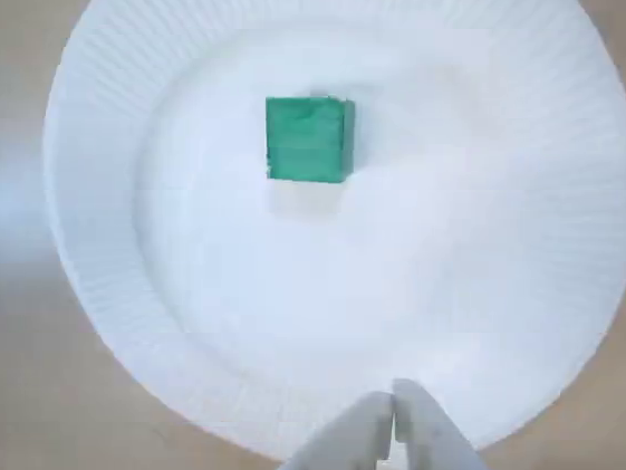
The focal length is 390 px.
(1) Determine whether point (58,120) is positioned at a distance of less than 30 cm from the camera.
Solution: Yes.
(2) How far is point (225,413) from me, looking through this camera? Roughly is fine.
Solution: Depth: 17 cm.
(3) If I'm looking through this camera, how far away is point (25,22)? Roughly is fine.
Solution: Depth: 15 cm.
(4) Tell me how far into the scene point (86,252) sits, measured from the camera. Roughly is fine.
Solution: It's 16 cm away.
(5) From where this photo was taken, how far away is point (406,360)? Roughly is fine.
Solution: About 16 cm.
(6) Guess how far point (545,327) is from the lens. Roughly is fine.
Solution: 14 cm, roughly.
